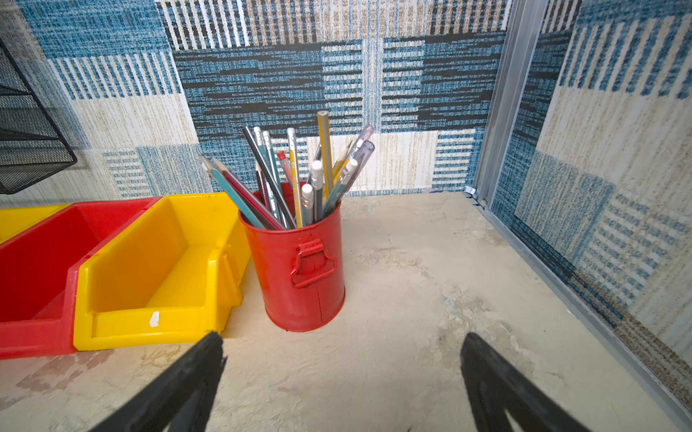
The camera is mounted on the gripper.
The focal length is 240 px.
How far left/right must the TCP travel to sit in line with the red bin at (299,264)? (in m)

0.033 left

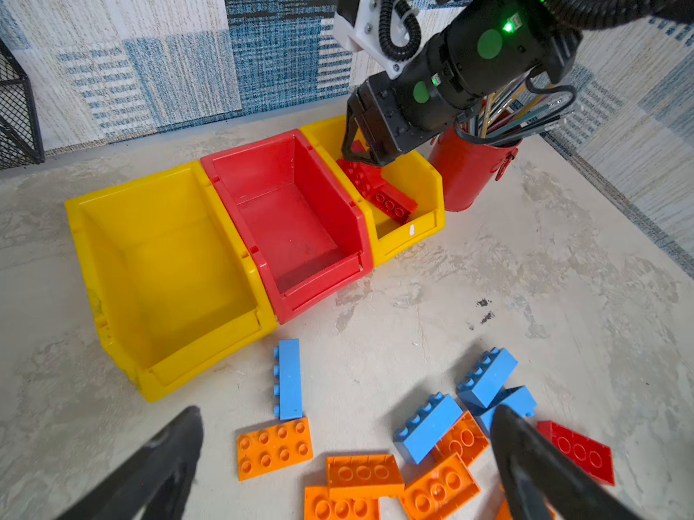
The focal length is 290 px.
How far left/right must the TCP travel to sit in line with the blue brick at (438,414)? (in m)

0.089 right

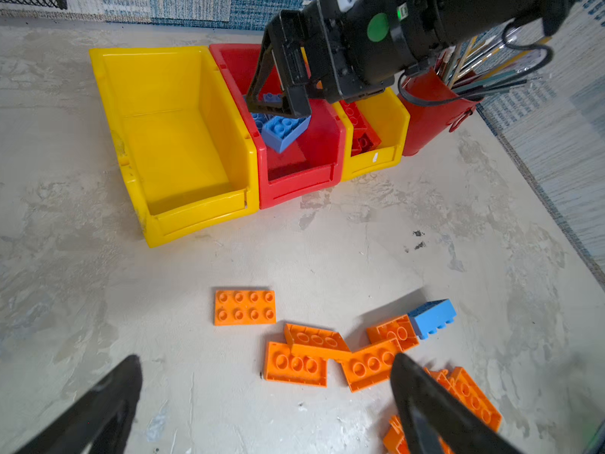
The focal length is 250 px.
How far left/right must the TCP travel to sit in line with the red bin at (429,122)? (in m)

0.252 right

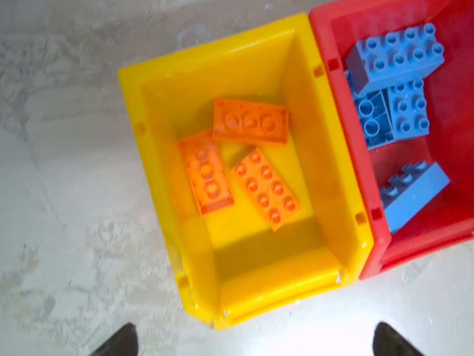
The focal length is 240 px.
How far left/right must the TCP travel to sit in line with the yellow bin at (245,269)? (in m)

0.007 left

